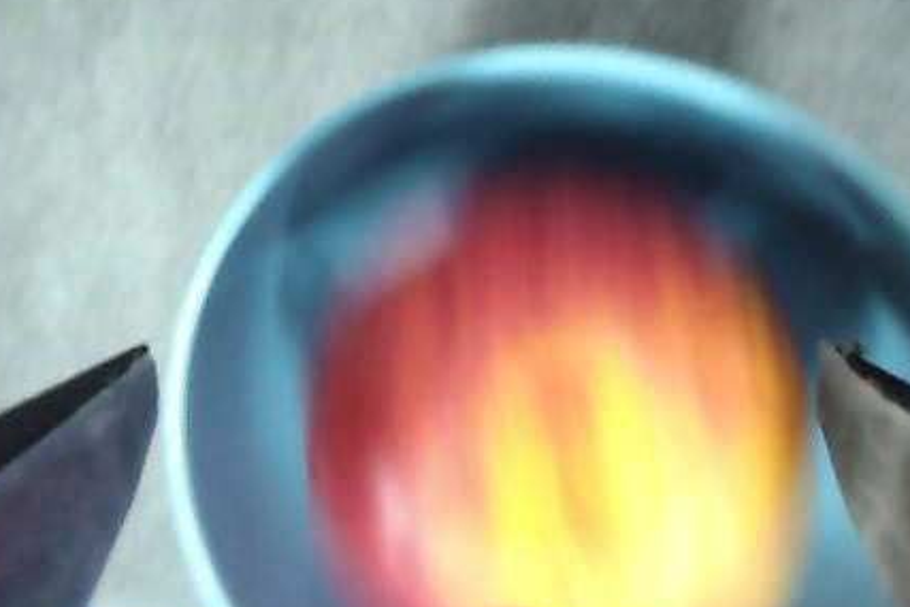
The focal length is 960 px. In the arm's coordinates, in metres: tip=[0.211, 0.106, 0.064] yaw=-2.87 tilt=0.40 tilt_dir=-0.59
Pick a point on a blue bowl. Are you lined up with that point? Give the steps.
Blue bowl: at (231, 318)
Going straight down, the gripper lands at: (499, 372)
Offset right in the image ≈ -0.045 m
Offset up in the image ≈ 0.003 m
Image right, in the arm's axes = (cos(yaw), sin(yaw)) = (cos(-2.87), sin(-2.87)) = (-0.963, -0.268)
Image up, in the arm's axes = (-sin(yaw), cos(yaw)) = (0.268, -0.963)
Move = offset right × image right + offset up × image up = -0.045 × (-0.963, -0.268) + 0.003 × (0.268, -0.963) = (0.044, 0.009) m
Target = tip + move = (0.211, 0.106) + (0.044, 0.009) = (0.255, 0.115) m
Distance to move = √(0.044² + 0.009²) = 0.045 m
Lined up (within 0.02 m)? 0.045 ≥ 0.02, so no
